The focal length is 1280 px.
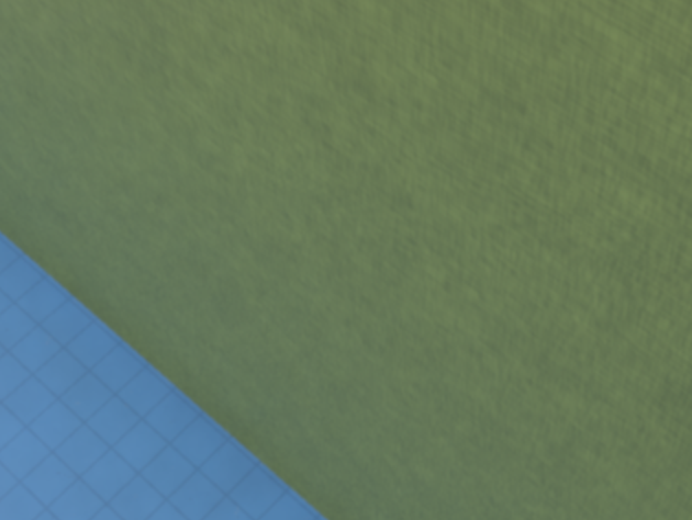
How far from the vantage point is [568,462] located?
88.6 cm

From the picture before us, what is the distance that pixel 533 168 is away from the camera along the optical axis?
2.104ft

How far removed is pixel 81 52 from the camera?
104.0 cm

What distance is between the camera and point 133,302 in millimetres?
1552

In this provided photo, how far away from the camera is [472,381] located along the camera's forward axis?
0.91 metres
